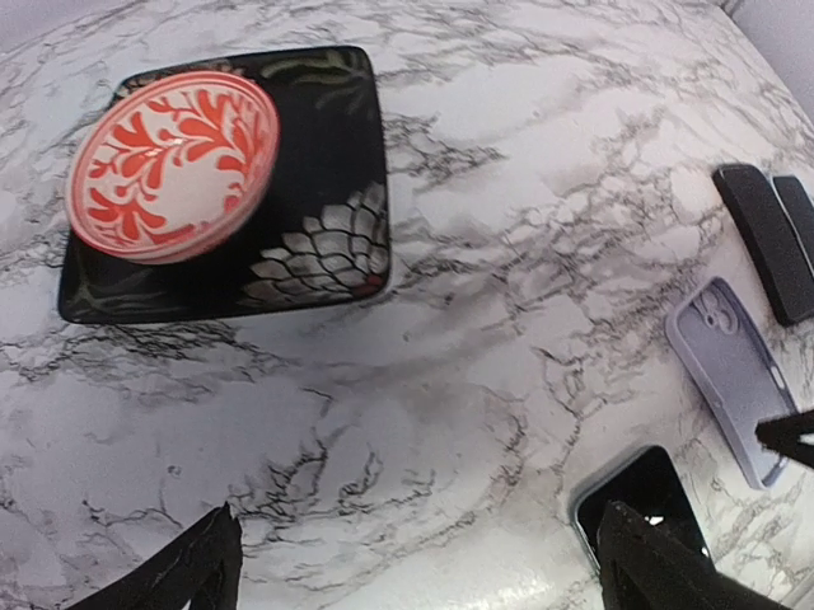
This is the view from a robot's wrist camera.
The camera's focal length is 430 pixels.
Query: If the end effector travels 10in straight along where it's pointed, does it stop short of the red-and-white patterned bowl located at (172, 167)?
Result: No
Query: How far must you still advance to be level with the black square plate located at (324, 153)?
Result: About 7.9in.
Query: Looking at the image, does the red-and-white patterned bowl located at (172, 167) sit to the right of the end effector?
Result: No
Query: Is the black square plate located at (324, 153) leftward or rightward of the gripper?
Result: Hmm, left.
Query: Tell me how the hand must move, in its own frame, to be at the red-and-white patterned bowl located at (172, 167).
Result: Move the gripper 5.6in to the left, 3.0in up and 6.6in forward.
